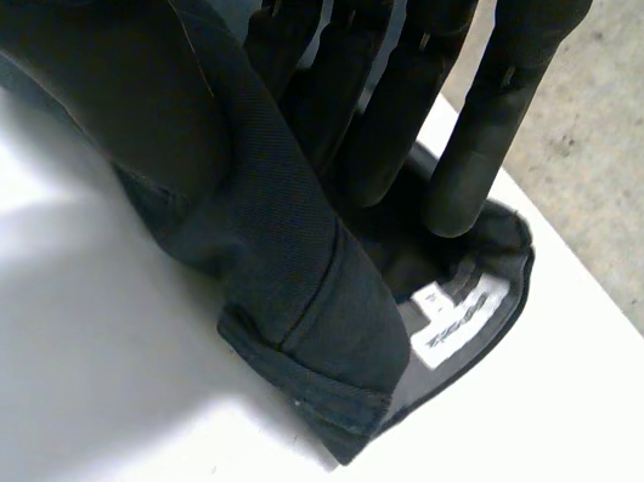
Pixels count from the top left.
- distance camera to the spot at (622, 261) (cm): 57.1
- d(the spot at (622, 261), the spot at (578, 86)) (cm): 21.0
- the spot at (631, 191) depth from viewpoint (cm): 55.1
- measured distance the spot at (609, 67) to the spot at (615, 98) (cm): 3.6
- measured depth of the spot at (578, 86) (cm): 55.8
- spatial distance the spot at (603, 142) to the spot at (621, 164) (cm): 3.1
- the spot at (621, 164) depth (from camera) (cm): 55.1
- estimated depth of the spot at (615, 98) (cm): 54.1
